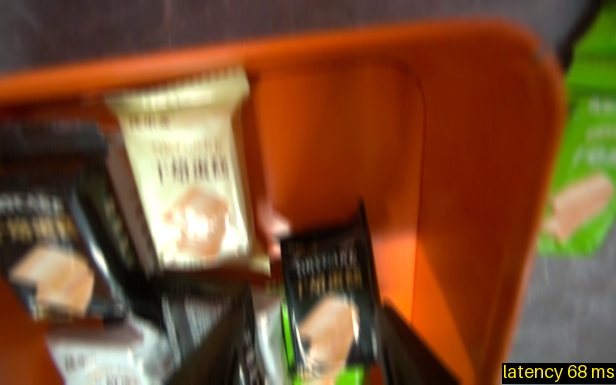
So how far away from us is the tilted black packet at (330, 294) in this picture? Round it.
It's about 10 centimetres away.
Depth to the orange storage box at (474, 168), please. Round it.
Somewhere near 7 centimetres.
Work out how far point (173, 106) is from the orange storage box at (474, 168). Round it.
About 10 centimetres apart.
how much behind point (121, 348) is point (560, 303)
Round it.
by 4 centimetres
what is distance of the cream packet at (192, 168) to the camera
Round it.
Roughly 9 centimetres from the viewpoint.
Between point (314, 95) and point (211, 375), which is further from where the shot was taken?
Point (314, 95) is more distant.
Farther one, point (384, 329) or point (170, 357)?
It's point (170, 357).
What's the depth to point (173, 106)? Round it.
Around 8 centimetres.
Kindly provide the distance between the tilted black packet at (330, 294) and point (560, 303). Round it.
Best guess: 16 centimetres.
